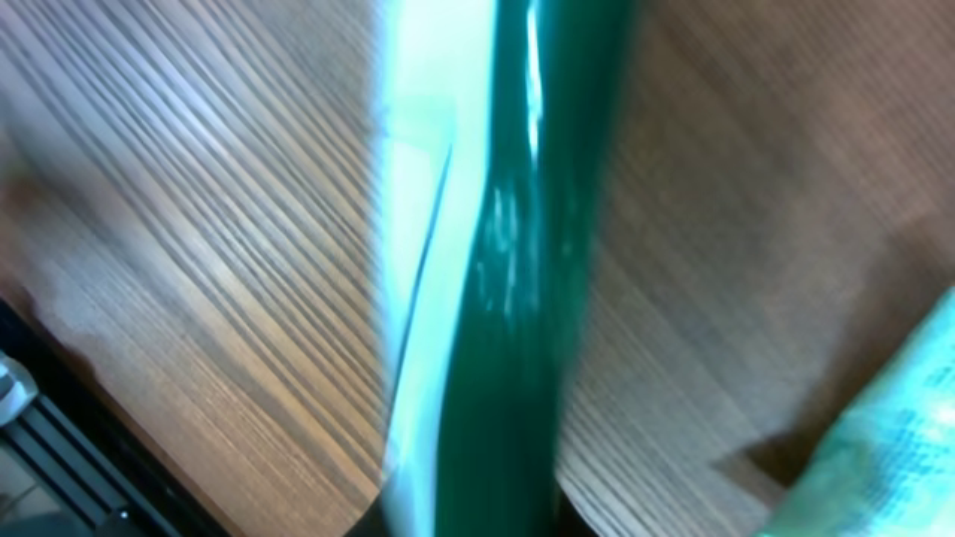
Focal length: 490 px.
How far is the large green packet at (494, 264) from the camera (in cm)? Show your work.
Physical size: about 7.0 cm
Endpoints: (421, 253), (585, 278)
Size in pixels = sqrt((585 - 421)^2 + (278 - 253)^2) = 166 px
Depth = focal length * physical size / size in pixels = 490 * 7.0 / 166 = 20.7 cm
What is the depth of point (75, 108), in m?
0.234
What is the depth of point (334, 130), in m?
0.206
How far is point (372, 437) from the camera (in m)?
0.241
